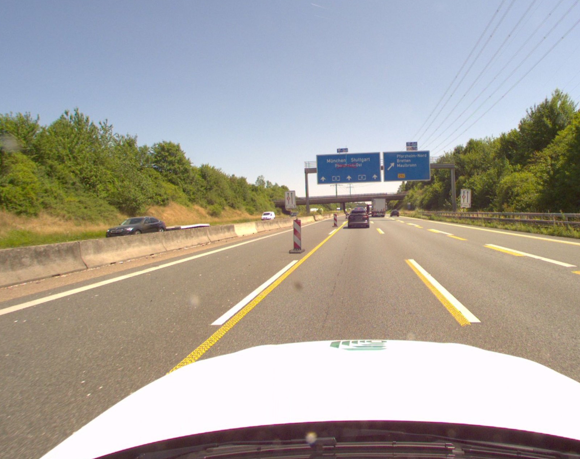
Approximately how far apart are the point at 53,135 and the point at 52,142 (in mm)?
4183

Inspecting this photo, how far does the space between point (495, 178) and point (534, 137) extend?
643 cm

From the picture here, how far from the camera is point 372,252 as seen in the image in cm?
1237

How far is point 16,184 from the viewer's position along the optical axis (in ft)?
126

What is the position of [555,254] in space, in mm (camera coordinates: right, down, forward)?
(8595, 844, 10022)

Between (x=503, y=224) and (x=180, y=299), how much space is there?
25992 mm

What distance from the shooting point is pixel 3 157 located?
3810 cm

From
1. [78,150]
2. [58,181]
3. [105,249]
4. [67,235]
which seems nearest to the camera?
[105,249]

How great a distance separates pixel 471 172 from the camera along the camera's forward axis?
50617 millimetres

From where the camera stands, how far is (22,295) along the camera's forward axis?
780cm

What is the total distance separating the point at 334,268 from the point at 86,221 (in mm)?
40738

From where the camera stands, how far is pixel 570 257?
9270 millimetres

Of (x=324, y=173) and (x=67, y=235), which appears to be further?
(x=324, y=173)

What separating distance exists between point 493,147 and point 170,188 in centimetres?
6051

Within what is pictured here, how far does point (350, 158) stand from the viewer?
4935 centimetres

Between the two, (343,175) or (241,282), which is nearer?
(241,282)

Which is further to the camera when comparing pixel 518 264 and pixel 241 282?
pixel 518 264

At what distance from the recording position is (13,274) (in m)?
9.08

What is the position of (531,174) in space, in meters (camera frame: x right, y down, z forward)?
(23.45, -5.23, 29.95)

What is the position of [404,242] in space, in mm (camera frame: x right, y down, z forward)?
(5494, 608, 15921)

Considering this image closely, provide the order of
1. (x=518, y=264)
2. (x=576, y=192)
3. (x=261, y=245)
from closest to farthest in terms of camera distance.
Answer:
(x=518, y=264)
(x=261, y=245)
(x=576, y=192)

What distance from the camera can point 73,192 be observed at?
1811 inches

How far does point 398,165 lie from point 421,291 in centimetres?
4512
